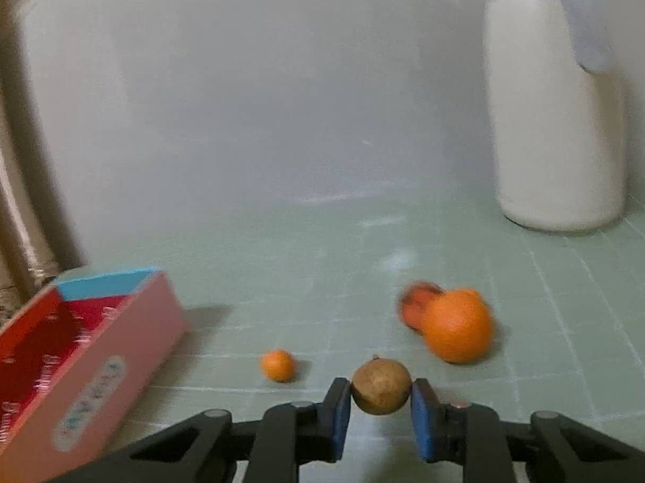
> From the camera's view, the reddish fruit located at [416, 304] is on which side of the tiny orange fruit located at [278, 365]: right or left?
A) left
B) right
B
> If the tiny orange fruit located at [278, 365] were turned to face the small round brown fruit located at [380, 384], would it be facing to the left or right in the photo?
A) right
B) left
A
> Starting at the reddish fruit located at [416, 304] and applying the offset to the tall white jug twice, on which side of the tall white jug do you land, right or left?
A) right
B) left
A
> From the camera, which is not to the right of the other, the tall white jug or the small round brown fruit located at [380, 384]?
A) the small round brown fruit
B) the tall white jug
A
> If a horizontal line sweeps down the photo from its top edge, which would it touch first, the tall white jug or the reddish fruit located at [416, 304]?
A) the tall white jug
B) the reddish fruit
A
